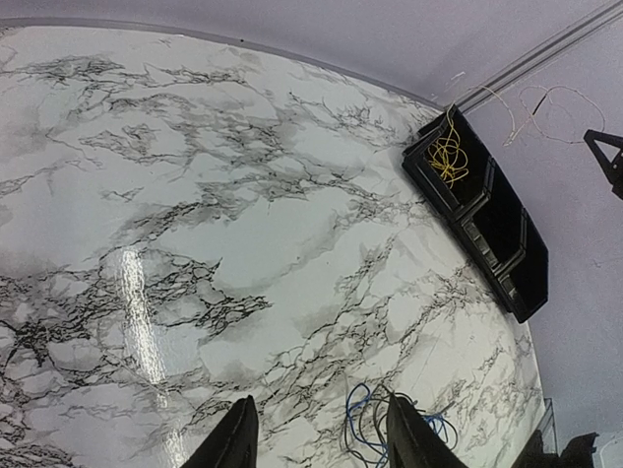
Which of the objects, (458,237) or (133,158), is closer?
(133,158)

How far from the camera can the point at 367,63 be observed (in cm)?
52.0

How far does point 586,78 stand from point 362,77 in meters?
0.49

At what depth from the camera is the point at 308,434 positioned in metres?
0.25

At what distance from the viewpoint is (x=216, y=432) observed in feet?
0.23

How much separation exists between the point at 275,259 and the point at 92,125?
208 mm

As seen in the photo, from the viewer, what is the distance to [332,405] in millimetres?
275

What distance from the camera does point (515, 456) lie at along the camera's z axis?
0.41m

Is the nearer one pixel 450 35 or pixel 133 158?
pixel 133 158

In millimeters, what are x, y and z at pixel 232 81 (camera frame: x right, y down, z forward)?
(-91, -175, 349)

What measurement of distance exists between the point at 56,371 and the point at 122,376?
0.05 metres

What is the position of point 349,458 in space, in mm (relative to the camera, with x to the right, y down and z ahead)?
(35, 211, 263)

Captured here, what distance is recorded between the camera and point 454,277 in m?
0.46

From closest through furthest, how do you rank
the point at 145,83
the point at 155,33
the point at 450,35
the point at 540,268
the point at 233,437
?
the point at 233,437 → the point at 145,83 → the point at 155,33 → the point at 450,35 → the point at 540,268

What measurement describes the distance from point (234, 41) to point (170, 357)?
0.38 metres

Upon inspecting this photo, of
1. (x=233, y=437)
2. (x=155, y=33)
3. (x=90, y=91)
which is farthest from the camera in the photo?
(x=155, y=33)

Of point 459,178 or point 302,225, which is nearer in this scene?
point 302,225

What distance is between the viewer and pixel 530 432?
463 mm

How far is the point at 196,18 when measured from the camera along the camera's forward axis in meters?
0.34

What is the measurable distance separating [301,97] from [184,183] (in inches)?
8.23

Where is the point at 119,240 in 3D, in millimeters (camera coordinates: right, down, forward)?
(-147, 5, 226)

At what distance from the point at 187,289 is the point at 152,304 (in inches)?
1.24

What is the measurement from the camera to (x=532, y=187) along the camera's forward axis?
60.6cm
